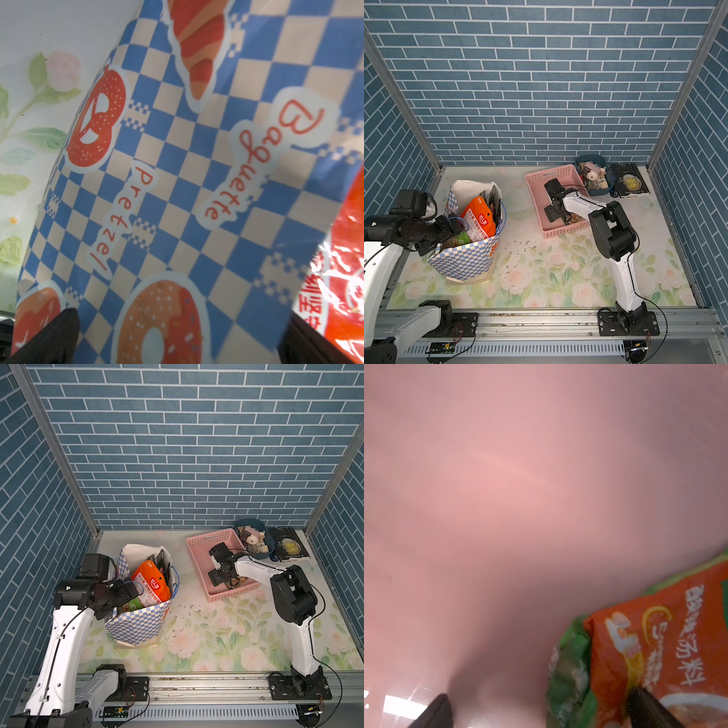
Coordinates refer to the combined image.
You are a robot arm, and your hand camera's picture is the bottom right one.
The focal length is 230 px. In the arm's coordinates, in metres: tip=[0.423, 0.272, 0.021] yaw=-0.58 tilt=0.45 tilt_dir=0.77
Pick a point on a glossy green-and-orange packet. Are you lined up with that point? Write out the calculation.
Glossy green-and-orange packet: at (720, 640)
Where the gripper would land: (535, 693)
Error right in the image ≈ 0.077 m
Error up in the image ≈ 0.022 m
Image right, in the arm's axes = (cos(yaw), sin(yaw)) = (cos(-0.58), sin(-0.58)) = (0.836, -0.548)
Image up, in the arm's axes = (-sin(yaw), cos(yaw)) = (0.548, 0.836)
Move = error right * image right + error up * image up = 0.077 * (0.836, -0.548) + 0.022 * (0.548, 0.836) = (0.076, -0.024) m
Goal = tip + move = (0.423, 0.272) + (0.076, -0.024) = (0.499, 0.248) m
Distance to move = sqrt(0.076^2 + (-0.024)^2) = 0.080 m
Lined up (within 0.02 m)? 0.080 >= 0.02, so no
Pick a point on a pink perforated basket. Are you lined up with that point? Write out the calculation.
Pink perforated basket: at (452, 498)
Where the gripper would land: (535, 693)
Error right in the image ≈ -0.033 m
Error up in the image ≈ 0.075 m
Image right, in the arm's axes = (cos(yaw), sin(yaw)) = (cos(-0.58), sin(-0.58)) = (0.836, -0.548)
Image up, in the arm's axes = (-sin(yaw), cos(yaw)) = (0.548, 0.836)
Move = error right * image right + error up * image up = -0.033 * (0.836, -0.548) + 0.075 * (0.548, 0.836) = (0.014, 0.081) m
Goal = tip + move = (0.423, 0.272) + (0.014, 0.081) = (0.437, 0.353) m
Distance to move = sqrt(0.014^2 + 0.081^2) = 0.082 m
Lined up (within 0.02 m)? 0.082 >= 0.02, so no
